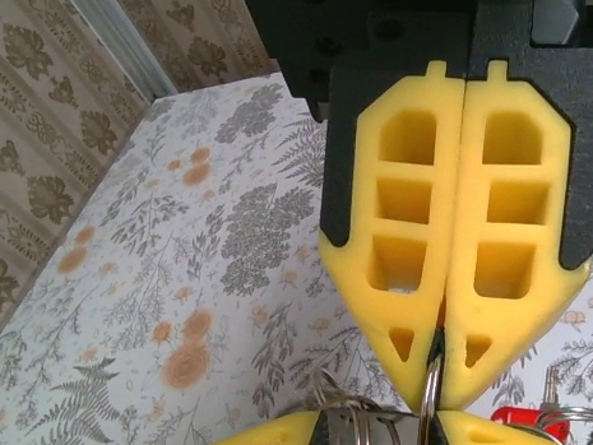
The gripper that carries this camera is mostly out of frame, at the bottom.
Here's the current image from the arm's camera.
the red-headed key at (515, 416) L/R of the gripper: Right
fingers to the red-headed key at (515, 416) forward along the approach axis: 179 mm
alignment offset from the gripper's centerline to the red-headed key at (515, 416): Right 95 mm and down 170 mm
